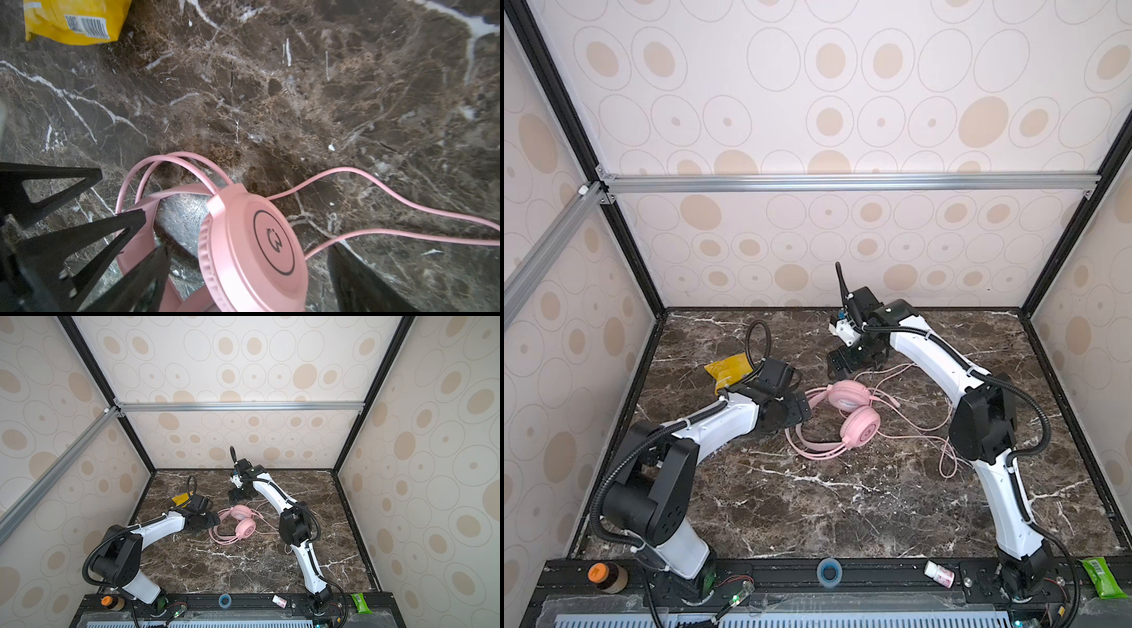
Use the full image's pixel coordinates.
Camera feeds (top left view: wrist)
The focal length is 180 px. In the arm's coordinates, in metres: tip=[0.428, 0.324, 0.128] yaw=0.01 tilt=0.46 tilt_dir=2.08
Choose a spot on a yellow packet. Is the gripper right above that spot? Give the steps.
Yellow packet: pixel (73, 21)
Going straight down, the gripper lands at: (267, 202)
Gap right in the image ~ -0.193 m
Gap up in the image ~ 0.171 m
Image right, in the arm's axes = (cos(yaw), sin(yaw)) = (cos(0.01), sin(0.01)) = (1.000, 0.010)
Image up, in the arm's axes = (-sin(yaw), cos(yaw)) = (-0.010, 1.000)
Move = gap right * image right + gap up * image up = -0.193 * (1.000, 0.010) + 0.171 * (-0.010, 1.000) = (-0.195, 0.169) m
Target = tip + move = (0.428, 0.324) + (-0.195, 0.169) = (0.233, 0.493) m
Length of the move = sqrt((-0.195)**2 + 0.169**2) = 0.258 m
Lined up (within 0.02 m)? 0.258 >= 0.02, so no
